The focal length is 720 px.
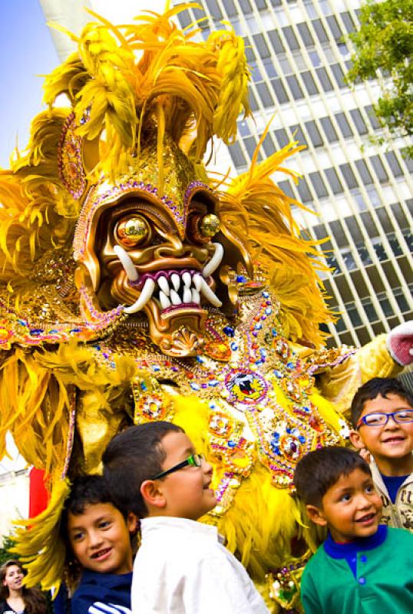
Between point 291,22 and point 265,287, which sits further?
point 291,22

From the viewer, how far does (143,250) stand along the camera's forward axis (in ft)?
9.51

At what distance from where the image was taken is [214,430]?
2779 mm

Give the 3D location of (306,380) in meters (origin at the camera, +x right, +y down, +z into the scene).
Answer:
(0.43, 0.32, 3.11)

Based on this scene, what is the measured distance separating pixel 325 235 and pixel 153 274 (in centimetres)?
1766

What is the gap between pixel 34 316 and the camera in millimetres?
3090

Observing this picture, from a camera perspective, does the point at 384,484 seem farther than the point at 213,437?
No

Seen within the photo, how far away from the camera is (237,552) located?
2.57 m

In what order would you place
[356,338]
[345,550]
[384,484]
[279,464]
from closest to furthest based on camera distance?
[345,550], [384,484], [279,464], [356,338]

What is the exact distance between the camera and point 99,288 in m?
3.03

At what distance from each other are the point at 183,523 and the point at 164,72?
1982 mm

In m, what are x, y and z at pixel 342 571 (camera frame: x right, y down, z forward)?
(0.35, 0.67, 1.83)

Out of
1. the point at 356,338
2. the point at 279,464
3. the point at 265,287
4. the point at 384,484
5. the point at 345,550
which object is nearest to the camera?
the point at 345,550

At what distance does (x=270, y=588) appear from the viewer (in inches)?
101

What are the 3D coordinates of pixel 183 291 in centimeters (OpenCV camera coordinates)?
(-9, -6, 292)

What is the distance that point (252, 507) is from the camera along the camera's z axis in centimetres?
264

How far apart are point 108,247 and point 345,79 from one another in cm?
675

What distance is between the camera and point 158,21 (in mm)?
3053

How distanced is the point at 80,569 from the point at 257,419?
2.81ft

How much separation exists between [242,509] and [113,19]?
109 inches

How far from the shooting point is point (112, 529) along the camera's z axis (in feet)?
7.83

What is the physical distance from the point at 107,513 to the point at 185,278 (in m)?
0.96

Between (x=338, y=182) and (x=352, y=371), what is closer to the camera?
(x=352, y=371)
